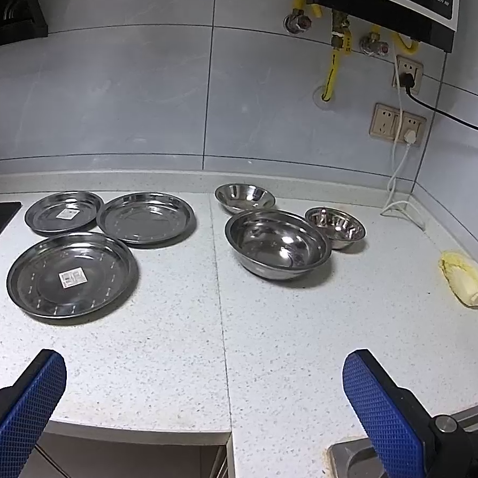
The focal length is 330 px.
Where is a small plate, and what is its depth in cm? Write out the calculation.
Pixel: (138, 218)
Opposite edges: (97, 219), (194, 219)
Span in the image = 194 - 97 = 97 px
Physical span ≈ 19.4 cm
Distance from the camera = focal length * physical span / span in the image = 330 * 19.4 / 97 = 66.0 cm
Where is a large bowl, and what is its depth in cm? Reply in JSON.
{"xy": [274, 244], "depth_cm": 58.4}
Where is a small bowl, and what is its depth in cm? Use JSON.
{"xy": [342, 230], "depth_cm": 63.3}
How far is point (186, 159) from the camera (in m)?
0.72
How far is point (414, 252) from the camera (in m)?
0.63
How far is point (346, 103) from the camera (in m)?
0.64
